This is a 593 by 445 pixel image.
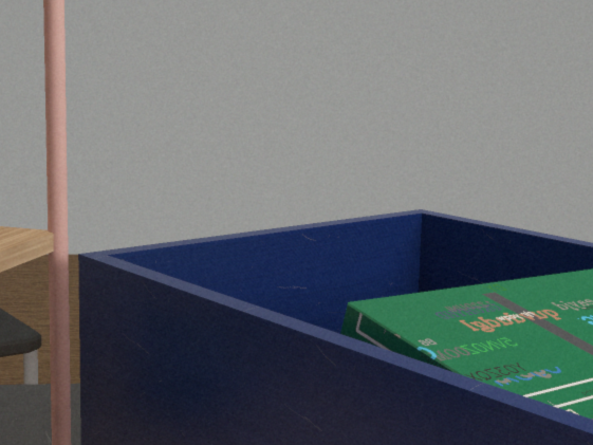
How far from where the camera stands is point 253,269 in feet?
2.385

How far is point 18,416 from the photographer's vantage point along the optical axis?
33.52 inches

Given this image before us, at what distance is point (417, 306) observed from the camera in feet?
1.766

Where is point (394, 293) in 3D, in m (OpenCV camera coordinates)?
(0.075, 0.054, 0.821)

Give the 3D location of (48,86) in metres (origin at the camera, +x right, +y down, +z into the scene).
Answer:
(-0.150, -0.082, 0.654)

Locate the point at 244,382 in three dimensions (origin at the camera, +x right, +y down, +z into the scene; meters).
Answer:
(-0.026, 0.079, 0.536)

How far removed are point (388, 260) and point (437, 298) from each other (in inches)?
10.13

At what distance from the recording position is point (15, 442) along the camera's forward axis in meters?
0.800

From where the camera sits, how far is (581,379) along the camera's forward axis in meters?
0.493

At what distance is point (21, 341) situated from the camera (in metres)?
2.119

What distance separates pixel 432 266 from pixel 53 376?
0.982 ft

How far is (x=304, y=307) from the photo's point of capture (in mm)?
763

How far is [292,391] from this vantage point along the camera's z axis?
508 mm

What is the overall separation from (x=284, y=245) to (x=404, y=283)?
0.418 feet

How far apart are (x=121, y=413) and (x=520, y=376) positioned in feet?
0.838

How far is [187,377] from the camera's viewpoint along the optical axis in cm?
57.4
